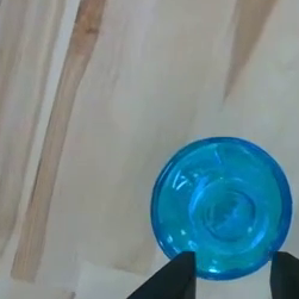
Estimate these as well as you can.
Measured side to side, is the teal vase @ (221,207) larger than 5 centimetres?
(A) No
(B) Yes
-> B
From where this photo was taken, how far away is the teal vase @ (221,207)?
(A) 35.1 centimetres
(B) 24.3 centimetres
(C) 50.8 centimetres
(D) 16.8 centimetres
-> D
